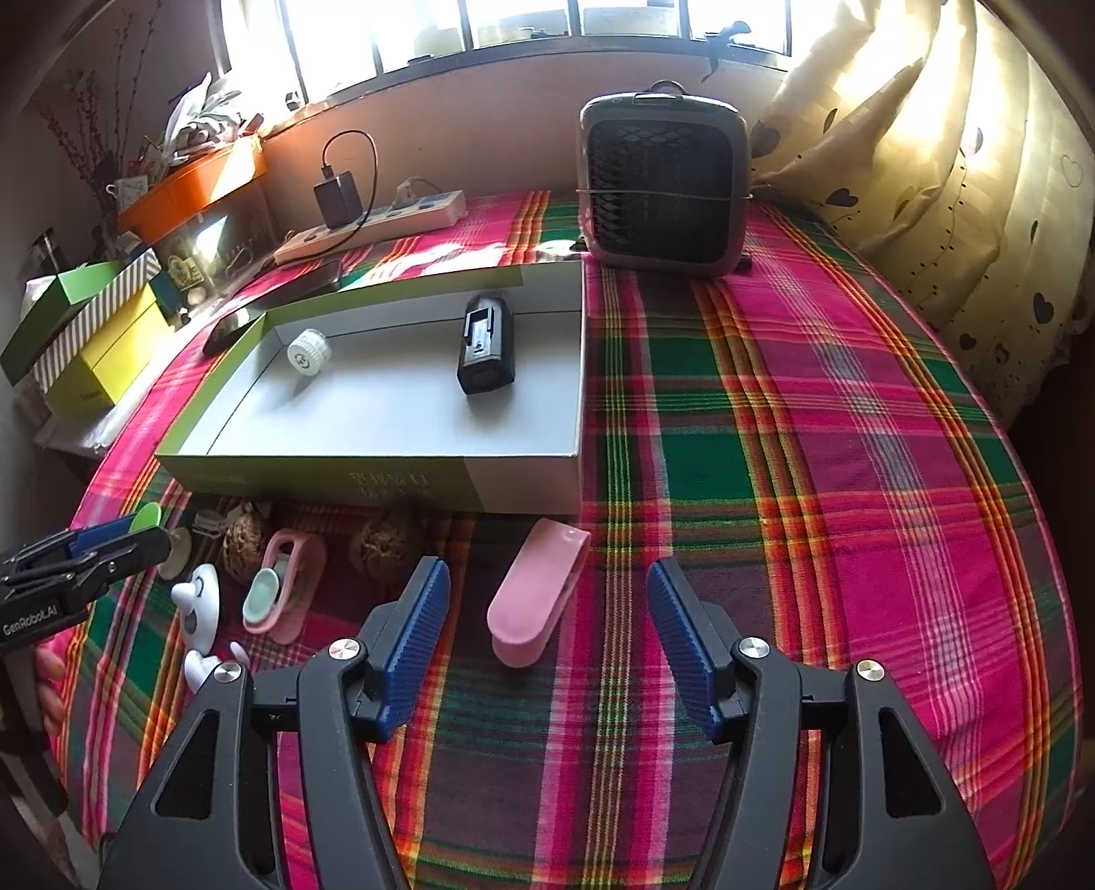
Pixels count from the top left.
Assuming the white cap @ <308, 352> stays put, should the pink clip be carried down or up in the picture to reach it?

up

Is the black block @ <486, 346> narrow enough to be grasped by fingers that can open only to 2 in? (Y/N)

Y

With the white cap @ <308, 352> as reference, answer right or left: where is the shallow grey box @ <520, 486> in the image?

right

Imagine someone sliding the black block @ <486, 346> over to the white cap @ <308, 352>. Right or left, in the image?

left

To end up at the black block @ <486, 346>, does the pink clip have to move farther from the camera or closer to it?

farther

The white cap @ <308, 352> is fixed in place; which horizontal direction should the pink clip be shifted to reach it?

left

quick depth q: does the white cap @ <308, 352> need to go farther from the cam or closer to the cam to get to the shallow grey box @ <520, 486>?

closer

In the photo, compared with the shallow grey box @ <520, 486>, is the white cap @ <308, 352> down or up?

up

